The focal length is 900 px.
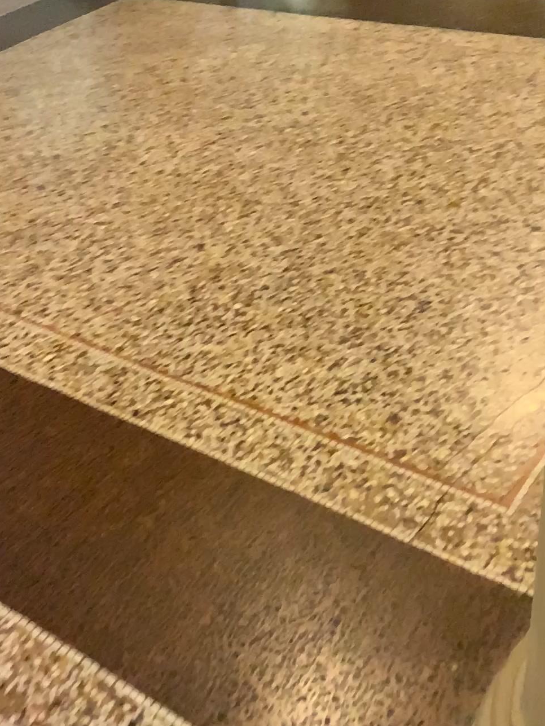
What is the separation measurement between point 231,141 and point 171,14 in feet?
6.52

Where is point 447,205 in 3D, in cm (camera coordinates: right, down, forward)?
(55, -50, 285)

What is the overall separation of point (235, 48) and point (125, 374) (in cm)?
258

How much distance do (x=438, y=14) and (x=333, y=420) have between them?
3.12 meters

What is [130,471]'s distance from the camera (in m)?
2.04

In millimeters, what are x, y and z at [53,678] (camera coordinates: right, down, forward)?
(-396, 571, 1613)

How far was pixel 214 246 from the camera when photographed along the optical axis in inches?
111

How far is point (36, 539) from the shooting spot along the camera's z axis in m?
1.90

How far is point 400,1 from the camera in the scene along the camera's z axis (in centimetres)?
473

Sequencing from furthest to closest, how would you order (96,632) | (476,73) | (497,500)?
(476,73)
(497,500)
(96,632)

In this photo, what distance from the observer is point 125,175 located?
3.31 meters

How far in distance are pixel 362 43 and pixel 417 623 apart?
3.27 meters

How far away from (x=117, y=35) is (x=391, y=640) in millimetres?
4004

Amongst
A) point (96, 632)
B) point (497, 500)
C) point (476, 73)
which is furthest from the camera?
point (476, 73)

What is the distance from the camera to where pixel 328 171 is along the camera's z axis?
3131 mm

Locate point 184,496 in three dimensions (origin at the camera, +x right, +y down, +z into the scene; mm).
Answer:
(-191, 292, 1949)

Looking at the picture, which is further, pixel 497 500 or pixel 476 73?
pixel 476 73

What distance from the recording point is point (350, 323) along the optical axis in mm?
2394

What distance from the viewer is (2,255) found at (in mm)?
2952

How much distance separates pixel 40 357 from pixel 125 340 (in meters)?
0.23

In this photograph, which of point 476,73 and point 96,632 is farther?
point 476,73

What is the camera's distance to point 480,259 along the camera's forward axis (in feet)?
8.43

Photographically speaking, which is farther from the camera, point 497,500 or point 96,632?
point 497,500
